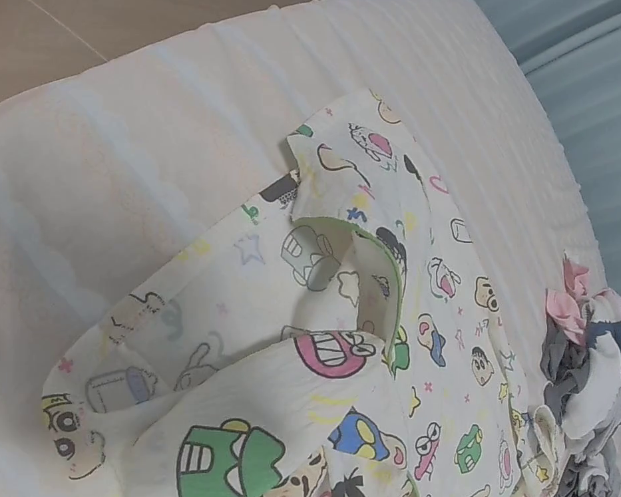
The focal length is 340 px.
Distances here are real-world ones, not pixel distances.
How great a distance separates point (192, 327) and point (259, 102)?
185 millimetres

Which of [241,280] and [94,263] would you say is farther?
[241,280]

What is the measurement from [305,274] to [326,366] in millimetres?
81

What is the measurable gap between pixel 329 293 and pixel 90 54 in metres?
0.801

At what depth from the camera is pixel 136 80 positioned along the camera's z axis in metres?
0.212

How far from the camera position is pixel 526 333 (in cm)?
45.2

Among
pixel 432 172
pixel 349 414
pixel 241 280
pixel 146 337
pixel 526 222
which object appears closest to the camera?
pixel 146 337

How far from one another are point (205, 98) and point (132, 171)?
0.086 metres

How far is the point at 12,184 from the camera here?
0.140m

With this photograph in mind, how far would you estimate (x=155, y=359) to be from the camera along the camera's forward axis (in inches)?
5.65

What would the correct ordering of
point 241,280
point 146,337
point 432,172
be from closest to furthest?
point 146,337, point 241,280, point 432,172

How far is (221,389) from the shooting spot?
0.147m

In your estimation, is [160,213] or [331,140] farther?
[331,140]

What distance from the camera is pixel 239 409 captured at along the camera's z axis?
139 mm

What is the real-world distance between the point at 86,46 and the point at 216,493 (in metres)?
0.904

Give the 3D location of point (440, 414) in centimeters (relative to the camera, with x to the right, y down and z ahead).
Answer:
(11.6, 13.1, 26.8)

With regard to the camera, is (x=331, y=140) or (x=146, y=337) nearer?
(x=146, y=337)

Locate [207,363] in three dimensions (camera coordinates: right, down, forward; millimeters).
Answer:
(-50, 56, 159)

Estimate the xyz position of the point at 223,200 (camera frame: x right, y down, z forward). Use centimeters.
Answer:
(-5.2, -3.1, 21.3)

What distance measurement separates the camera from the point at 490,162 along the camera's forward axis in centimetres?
52.1

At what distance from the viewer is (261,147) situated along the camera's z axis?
24.9cm

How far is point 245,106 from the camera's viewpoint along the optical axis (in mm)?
255

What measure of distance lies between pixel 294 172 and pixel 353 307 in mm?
105
